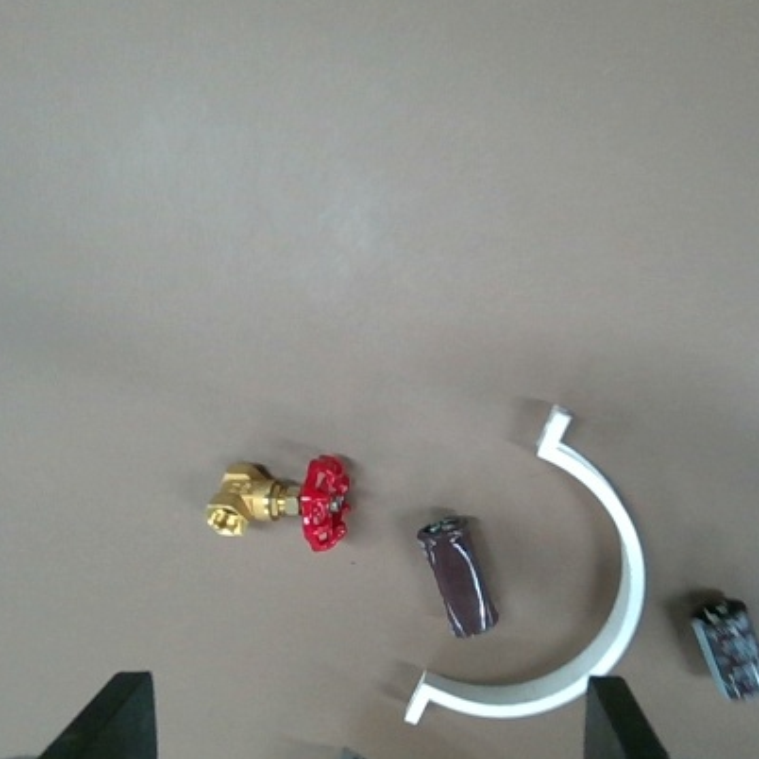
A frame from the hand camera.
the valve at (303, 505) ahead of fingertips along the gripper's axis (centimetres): 21.6
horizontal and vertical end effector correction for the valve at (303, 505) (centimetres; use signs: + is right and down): -4.8, -0.9
